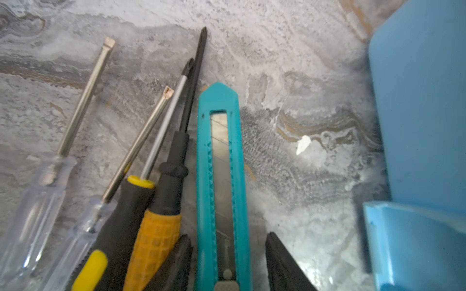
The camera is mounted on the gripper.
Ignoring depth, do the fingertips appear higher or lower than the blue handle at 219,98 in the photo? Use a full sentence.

The fingertips are lower in the photo.

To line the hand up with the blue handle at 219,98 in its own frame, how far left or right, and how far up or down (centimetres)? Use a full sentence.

It's 0.4 cm left and 7.0 cm up in the gripper's frame.

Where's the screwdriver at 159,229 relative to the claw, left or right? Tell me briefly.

My answer: left.

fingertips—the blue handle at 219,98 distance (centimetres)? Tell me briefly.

Around 7.9 cm, I'd say.

